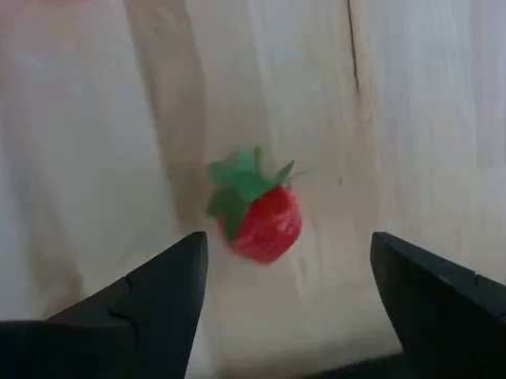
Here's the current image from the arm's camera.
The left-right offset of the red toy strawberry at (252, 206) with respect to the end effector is 0.6 in to the left.
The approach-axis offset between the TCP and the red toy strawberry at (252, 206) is 0.4 in.
